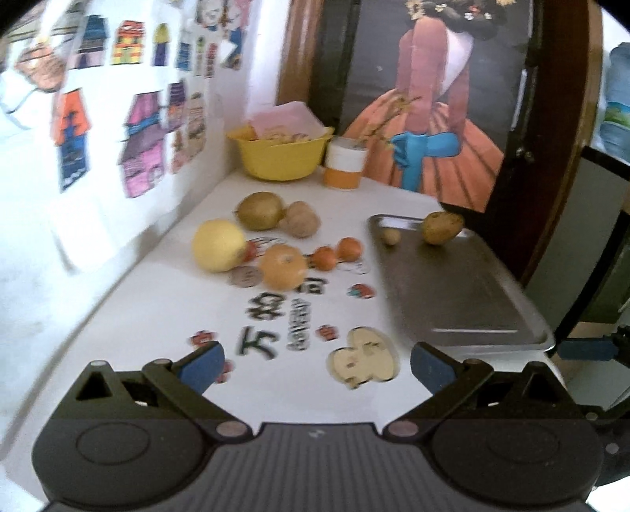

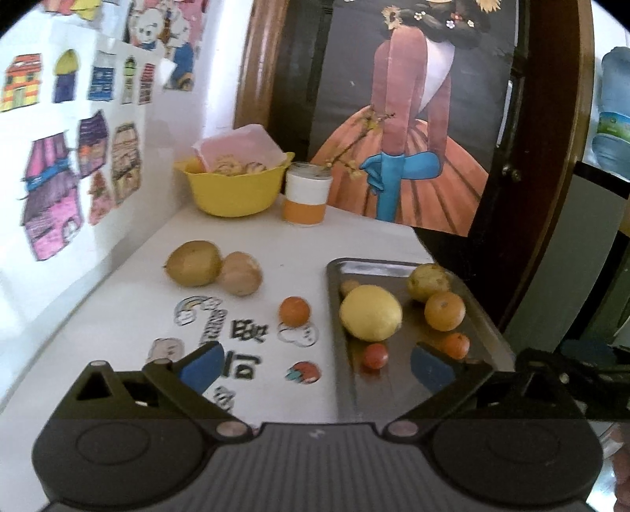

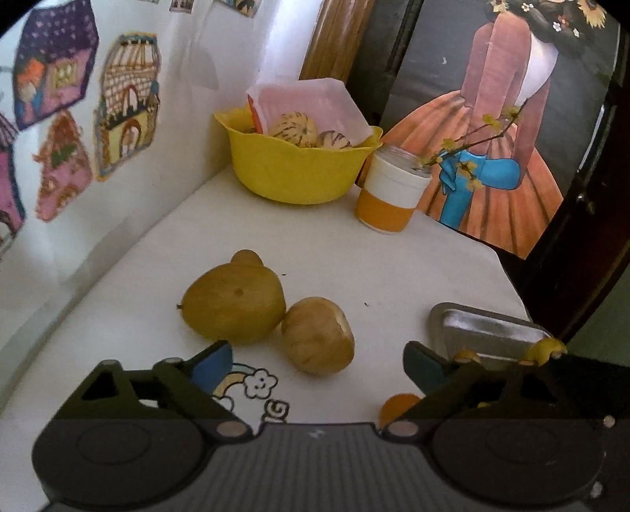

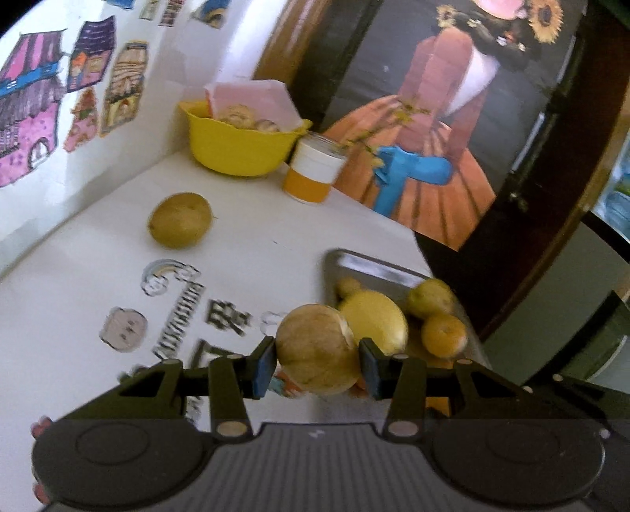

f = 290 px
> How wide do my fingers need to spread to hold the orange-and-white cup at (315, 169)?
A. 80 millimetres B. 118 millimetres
A
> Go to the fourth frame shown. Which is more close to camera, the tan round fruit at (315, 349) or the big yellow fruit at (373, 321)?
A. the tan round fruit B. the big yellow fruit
A
